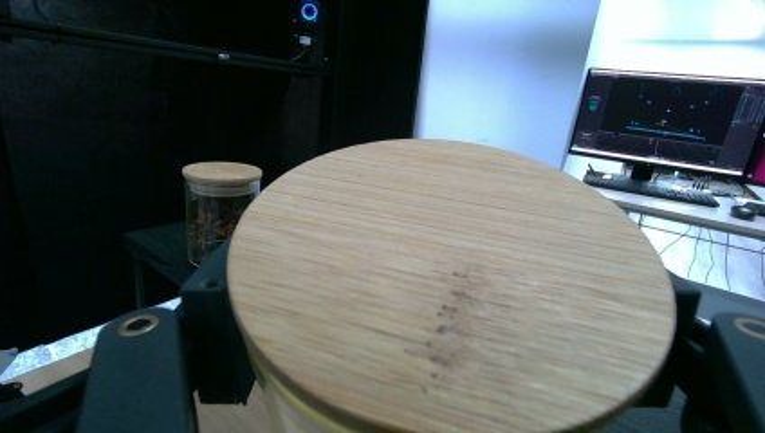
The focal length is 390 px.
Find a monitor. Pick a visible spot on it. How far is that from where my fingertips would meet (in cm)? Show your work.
Where the fingertips would meet: pixel (412, 238), depth: about 11.2 cm
Monitor: pixel (668, 121), depth: about 152.5 cm
Ahead = object depth - fingertip depth = 152.5 - 11.2 = 141.3 cm
Right of the fingertips: about 111.7 cm
Down from the fingertips: about -37.4 cm
Total distance = sqrt(ahead^2 + right^2 + down^2) = sqrt(141.3^2 + 111.7^2 + (-37.4)^2) = 184.0 cm
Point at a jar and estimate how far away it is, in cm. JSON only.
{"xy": [221, 183], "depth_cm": 32.9}
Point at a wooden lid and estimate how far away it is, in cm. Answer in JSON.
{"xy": [471, 316], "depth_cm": 6.0}
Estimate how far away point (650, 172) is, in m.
1.659
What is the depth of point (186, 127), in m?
1.287
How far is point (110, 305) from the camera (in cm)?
126.6
